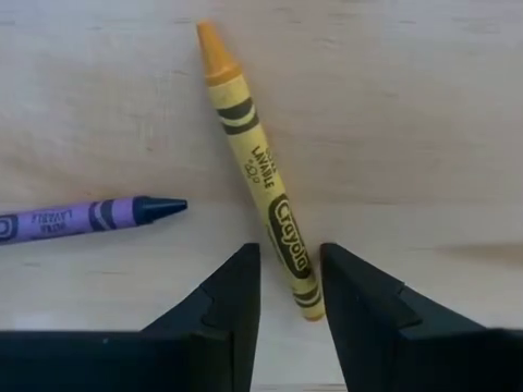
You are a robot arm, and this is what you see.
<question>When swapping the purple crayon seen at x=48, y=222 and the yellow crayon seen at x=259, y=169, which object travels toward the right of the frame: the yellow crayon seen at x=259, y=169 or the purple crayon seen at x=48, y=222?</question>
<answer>The purple crayon</answer>
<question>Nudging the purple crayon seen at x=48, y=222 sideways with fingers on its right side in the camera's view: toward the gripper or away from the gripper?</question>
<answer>Away from the gripper</answer>
